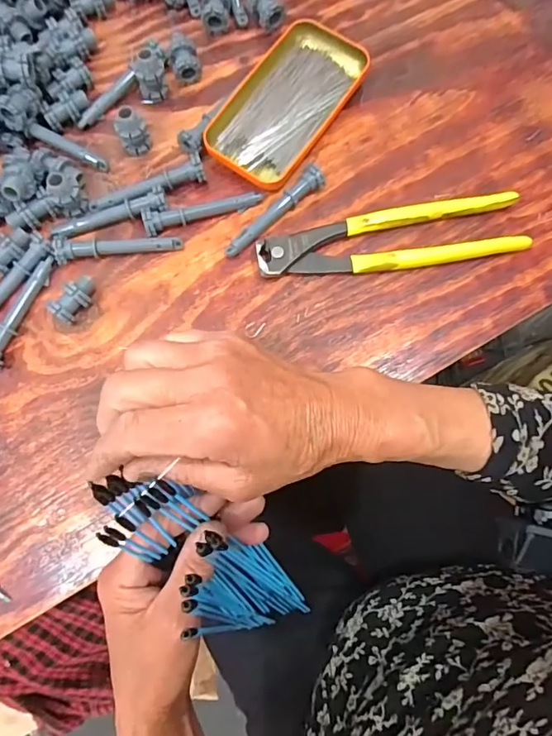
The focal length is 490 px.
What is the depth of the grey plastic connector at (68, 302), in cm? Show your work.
Edge pixels: (92, 280), (56, 318)
Actual size parallel to the image plane ≈ 3.9 cm
Size in pixels = √((92 − 56)² + (318 − 280)²) = 52 px
Depth = focal length × actual size / size in pixels = 490 × 3.9 / 52 = 36.8 cm
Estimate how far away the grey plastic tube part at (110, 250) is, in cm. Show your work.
Edge pixels: (53, 253), (182, 240)
Actual size parallel to the image plane ≈ 9.9 cm
Size in pixels = √((182 − 53)² + (253 − 240)²) = 130 px
Depth = focal length × actual size / size in pixels = 490 × 9.9 / 130 = 37.3 cm
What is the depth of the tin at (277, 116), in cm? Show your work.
Edge pixels: (338, 33), (232, 171)
Actual size parallel to the image plane ≈ 14.0 cm
Size in pixels = √((338 − 232)² + (171 − 33)²) = 174 px
Depth = focal length × actual size / size in pixels = 490 × 14.0 / 174 = 39.4 cm
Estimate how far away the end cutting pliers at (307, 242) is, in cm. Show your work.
Edge pixels: (265, 277), (530, 237)
Actual size parallel to the image plane ≈ 20.3 cm
Size in pixels = √((530 − 265)² + (277 − 237)²) = 268 px
Depth = focal length × actual size / size in pixels = 490 × 20.3 / 268 = 37.1 cm
